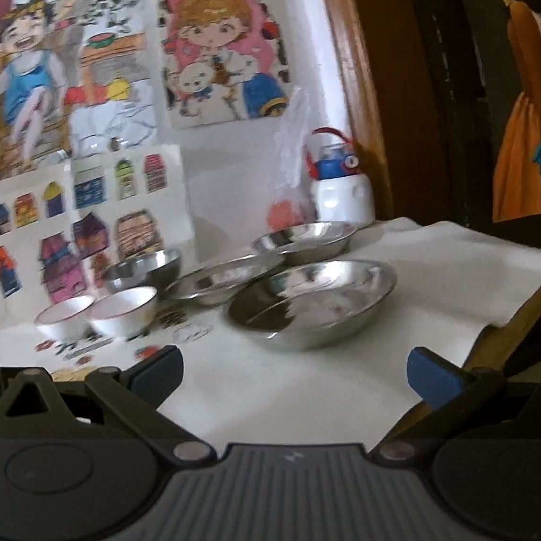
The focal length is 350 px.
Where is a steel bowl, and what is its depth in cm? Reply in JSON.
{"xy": [310, 306], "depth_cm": 35.0}
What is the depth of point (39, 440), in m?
0.047
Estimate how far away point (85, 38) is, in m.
0.420
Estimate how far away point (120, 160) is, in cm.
51.1
